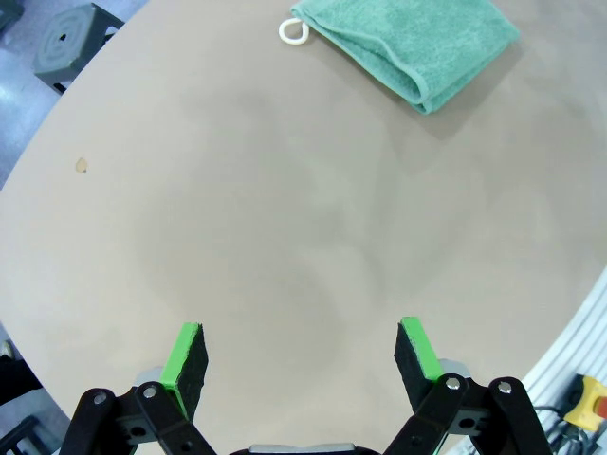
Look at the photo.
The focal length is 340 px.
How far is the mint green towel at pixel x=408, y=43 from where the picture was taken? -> Close to 29.6 cm.
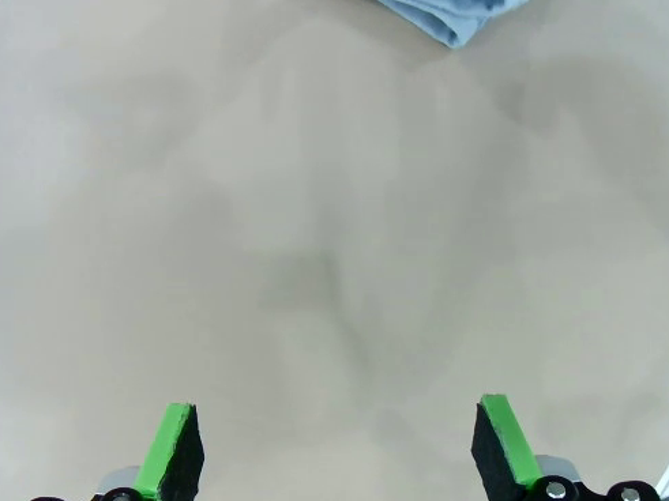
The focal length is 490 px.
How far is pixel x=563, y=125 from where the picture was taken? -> Close to 28.2 cm.
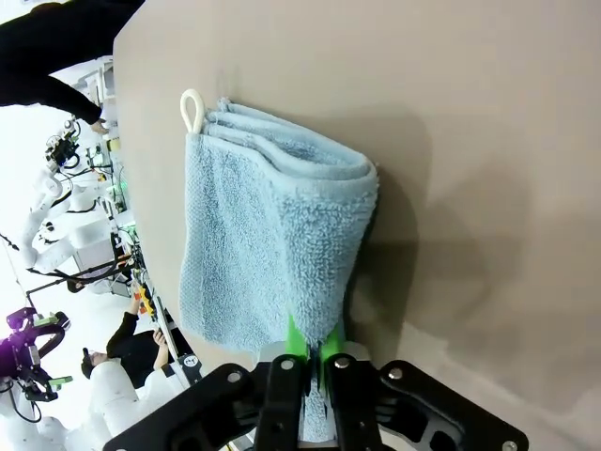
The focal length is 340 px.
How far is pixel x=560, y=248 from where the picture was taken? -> Close to 7.9 cm.
